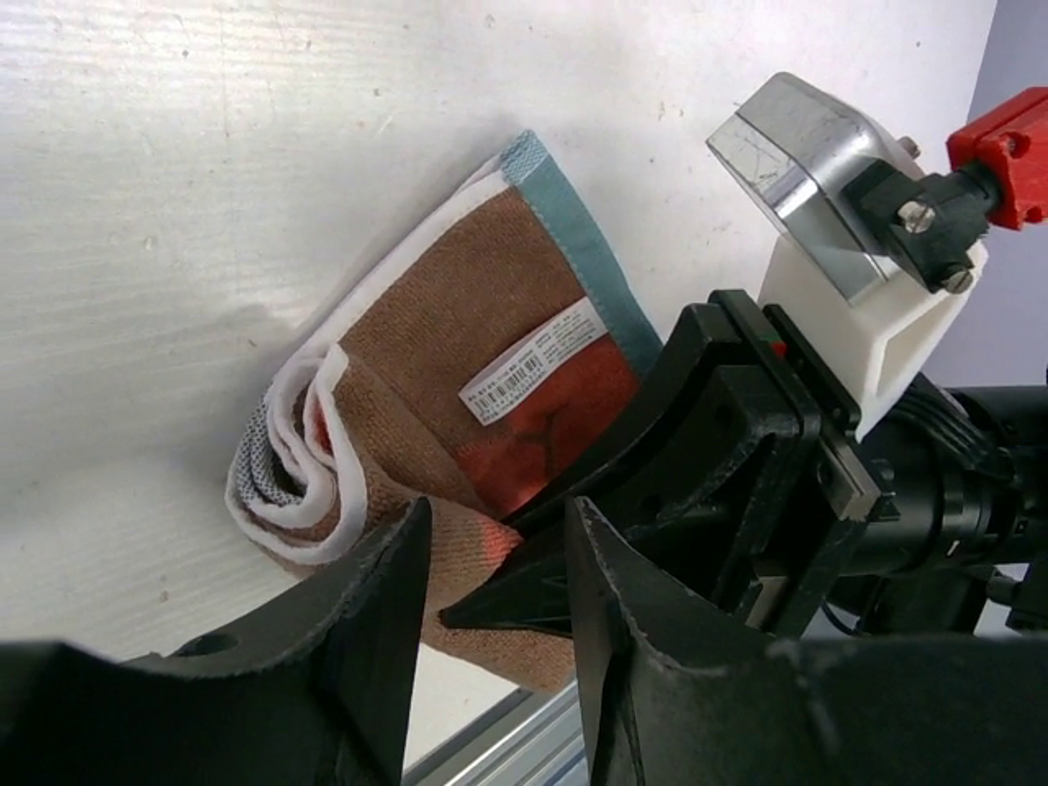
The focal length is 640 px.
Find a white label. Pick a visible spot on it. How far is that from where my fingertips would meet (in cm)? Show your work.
Where the fingertips would meet: at (499, 503), depth ≈ 14.8 cm
White label: at (533, 362), depth ≈ 22.8 cm
Forward = object depth − fingertip depth = 22.8 − 14.8 = 8.0 cm
Right of the fingertips ≈ 0.8 cm
Down from the fingertips ≈ -3.7 cm
Distance = √(forward² + right² + down²) = √(8.0² + 0.8² + (-3.7)²) = 8.9 cm
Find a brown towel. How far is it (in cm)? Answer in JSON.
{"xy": [477, 313], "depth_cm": 21.6}
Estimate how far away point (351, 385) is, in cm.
18.2
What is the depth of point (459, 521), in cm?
18.4
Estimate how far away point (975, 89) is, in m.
0.553
